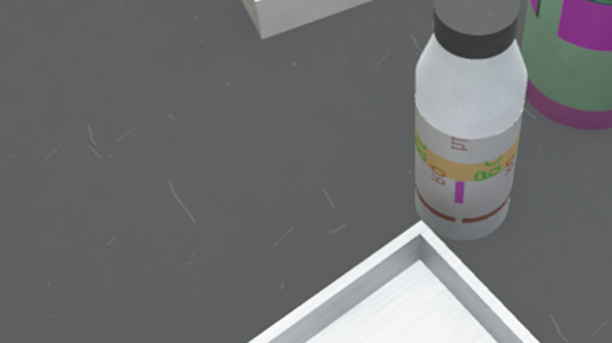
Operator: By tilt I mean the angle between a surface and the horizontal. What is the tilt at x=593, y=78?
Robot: 90°
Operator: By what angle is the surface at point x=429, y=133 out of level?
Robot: 90°
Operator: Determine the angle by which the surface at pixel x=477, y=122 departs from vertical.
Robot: 2°
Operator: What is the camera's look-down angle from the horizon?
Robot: 56°
